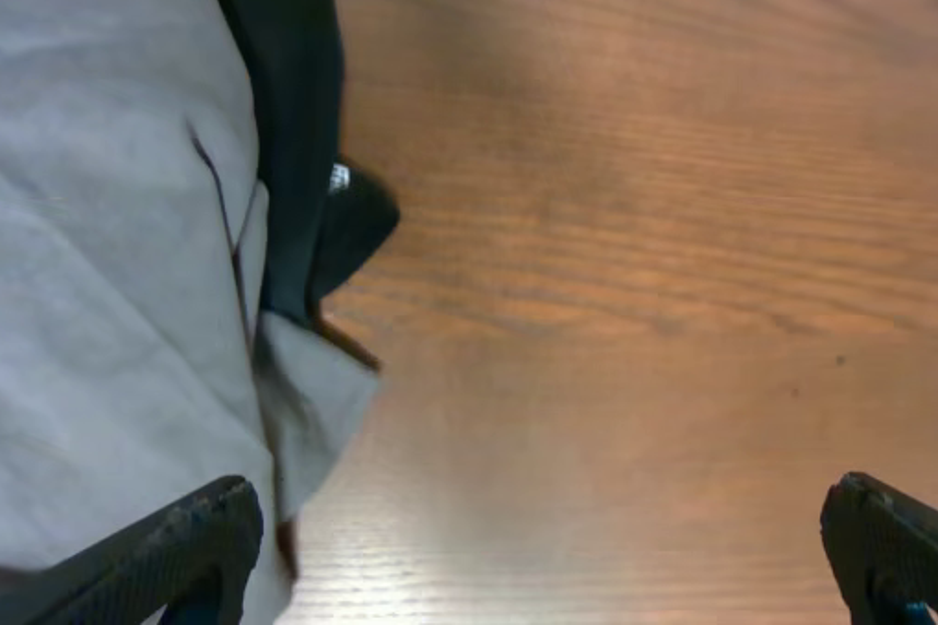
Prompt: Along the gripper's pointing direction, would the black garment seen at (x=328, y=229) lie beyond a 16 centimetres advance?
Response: yes

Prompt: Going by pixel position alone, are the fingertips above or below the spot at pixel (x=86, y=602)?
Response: above

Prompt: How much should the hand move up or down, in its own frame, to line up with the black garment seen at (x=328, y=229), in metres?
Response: down: 0.034 metres

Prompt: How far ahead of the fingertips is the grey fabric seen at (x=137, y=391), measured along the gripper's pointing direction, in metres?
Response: approx. 0.127 metres

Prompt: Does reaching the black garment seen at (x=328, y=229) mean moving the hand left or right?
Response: left

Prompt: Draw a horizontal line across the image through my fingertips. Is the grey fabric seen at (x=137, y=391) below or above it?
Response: above

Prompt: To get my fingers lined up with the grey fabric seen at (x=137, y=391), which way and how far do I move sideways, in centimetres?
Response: left: 16.5 centimetres

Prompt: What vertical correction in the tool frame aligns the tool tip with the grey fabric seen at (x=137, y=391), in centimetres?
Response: down: 6.9 centimetres

